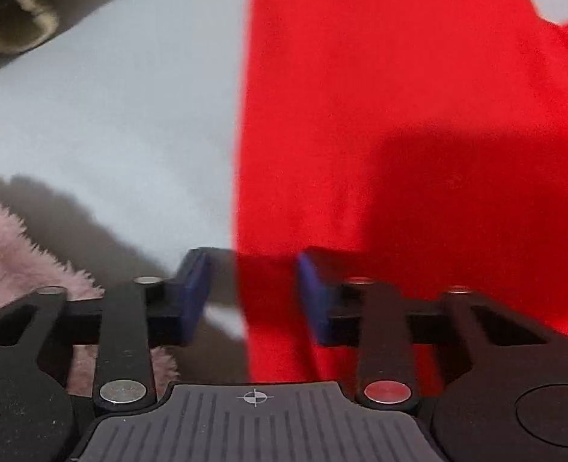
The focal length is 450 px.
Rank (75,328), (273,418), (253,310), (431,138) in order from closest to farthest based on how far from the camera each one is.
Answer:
(273,418), (75,328), (253,310), (431,138)

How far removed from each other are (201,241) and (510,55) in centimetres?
18.8

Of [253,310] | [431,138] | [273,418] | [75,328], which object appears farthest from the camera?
[431,138]

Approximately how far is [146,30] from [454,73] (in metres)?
0.156

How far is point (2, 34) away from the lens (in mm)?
169

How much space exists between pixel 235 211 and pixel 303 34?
9.8cm

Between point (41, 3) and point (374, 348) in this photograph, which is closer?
point (374, 348)

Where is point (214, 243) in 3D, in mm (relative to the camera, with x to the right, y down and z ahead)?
(-26, 5, 165)

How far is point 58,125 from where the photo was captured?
171 millimetres

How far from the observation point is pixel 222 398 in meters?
0.066

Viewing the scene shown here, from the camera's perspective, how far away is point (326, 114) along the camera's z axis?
0.181 metres

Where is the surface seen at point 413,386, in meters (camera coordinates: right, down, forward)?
(0.021, 0.025, 0.067)

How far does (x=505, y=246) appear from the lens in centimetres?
16.6

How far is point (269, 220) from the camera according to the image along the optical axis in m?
0.164

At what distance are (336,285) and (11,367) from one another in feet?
0.247

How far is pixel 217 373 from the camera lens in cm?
15.0

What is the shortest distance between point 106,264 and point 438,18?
214mm

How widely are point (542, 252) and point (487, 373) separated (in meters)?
0.124

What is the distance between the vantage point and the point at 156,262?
161 mm

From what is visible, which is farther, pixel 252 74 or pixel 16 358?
pixel 252 74

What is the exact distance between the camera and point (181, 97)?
186 mm

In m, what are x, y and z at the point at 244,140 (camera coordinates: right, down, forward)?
(-0.016, -0.036, 0.173)

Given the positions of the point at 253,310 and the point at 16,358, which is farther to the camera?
the point at 253,310
